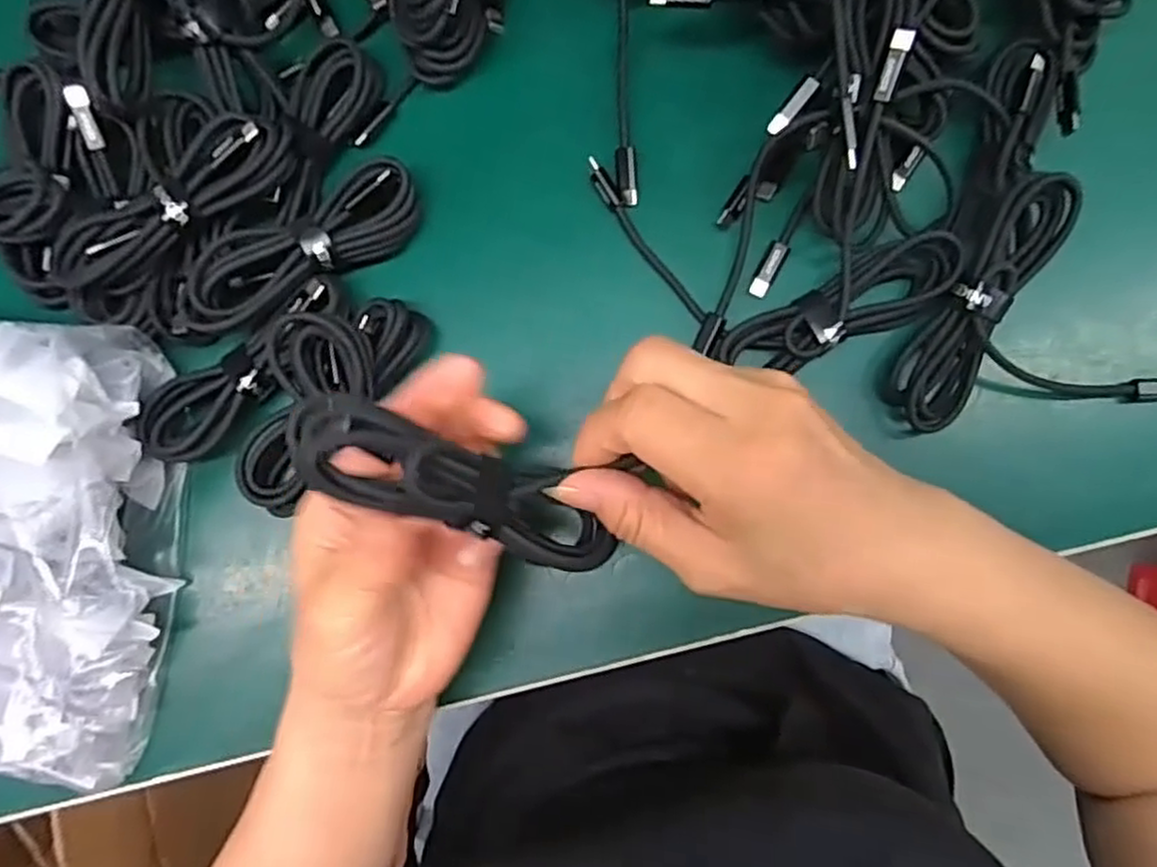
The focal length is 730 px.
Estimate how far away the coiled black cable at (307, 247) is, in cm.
32.8
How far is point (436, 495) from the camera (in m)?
0.219
